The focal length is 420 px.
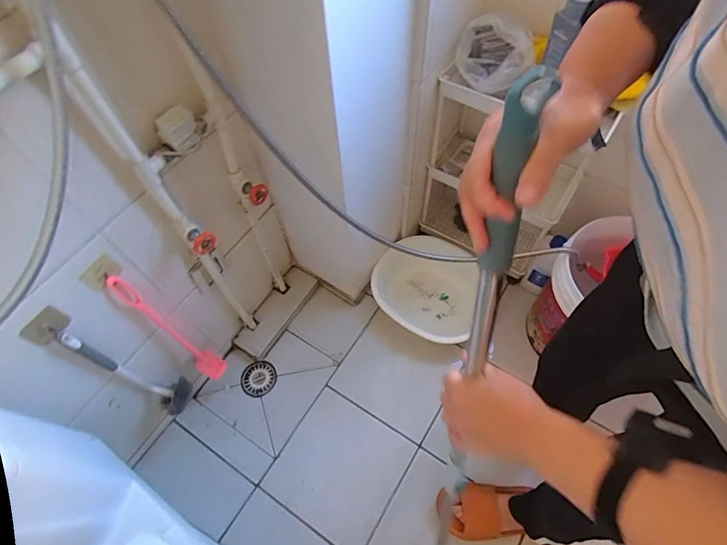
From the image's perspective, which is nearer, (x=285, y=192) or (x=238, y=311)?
(x=285, y=192)

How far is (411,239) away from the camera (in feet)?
4.21

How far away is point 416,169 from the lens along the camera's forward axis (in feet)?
3.63

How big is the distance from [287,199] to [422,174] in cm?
37.0

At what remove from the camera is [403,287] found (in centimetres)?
132.2

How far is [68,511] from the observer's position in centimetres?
61.0

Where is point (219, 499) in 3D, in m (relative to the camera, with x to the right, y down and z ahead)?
(-0.364, 0.575, 1.058)

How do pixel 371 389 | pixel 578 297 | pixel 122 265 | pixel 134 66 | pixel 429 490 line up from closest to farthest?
pixel 134 66 → pixel 122 265 → pixel 578 297 → pixel 429 490 → pixel 371 389

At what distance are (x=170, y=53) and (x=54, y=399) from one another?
677mm

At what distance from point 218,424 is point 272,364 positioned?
8.49 inches

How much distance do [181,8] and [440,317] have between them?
0.98 m

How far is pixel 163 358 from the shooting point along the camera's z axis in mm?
982

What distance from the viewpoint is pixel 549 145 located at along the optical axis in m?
0.30

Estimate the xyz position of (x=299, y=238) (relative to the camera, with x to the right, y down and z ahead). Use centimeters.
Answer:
(-18.3, -9.8, 118.9)

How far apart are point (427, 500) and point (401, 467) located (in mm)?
98

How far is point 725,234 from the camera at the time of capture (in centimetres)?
22.9

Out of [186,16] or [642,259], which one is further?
[186,16]

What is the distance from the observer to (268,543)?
1.00 meters

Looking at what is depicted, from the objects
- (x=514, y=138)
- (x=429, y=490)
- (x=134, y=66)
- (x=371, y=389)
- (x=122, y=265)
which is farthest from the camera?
(x=371, y=389)

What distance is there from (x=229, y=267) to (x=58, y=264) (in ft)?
1.35

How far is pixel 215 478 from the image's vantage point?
1.08 m

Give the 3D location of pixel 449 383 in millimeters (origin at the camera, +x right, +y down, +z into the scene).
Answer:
(96, 124, 466)

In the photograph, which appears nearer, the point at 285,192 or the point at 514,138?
the point at 514,138
